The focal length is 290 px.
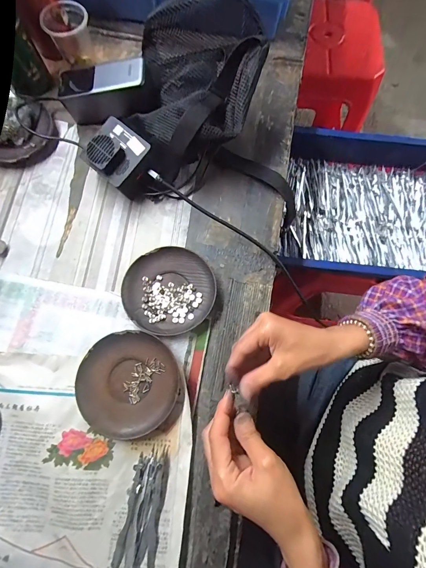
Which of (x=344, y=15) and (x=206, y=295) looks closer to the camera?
(x=206, y=295)

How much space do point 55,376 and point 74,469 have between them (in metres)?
0.106

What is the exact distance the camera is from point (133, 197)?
1.378 feet

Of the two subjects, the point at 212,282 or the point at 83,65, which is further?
the point at 83,65

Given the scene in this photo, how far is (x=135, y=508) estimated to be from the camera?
0.314 m

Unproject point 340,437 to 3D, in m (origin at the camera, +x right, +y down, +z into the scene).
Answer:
(0.163, 0.197, 0.377)

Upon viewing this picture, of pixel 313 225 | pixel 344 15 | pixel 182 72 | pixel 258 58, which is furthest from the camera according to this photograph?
pixel 344 15

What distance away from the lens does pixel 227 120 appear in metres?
0.414

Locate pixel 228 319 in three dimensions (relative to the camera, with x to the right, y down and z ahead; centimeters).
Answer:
(2.0, 4.7, 38.3)

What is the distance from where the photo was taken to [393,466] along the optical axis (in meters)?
0.289

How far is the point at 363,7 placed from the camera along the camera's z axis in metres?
0.727

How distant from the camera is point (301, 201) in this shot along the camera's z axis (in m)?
0.573

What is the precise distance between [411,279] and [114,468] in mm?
407

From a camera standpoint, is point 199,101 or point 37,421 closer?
point 37,421

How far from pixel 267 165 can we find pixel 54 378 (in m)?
0.402

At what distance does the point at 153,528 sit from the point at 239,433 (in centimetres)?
14.6

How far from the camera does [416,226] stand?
557 millimetres

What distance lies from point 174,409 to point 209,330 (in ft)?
0.337

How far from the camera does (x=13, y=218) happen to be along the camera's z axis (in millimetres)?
416

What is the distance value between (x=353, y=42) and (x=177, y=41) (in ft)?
1.832

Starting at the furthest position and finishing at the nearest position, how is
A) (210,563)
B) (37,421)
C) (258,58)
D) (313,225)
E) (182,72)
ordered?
(313,225) > (182,72) > (258,58) > (37,421) > (210,563)

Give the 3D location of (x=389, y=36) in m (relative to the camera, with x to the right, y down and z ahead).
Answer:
(0.790, -1.110, 1.317)

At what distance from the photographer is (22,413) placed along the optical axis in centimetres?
33.8
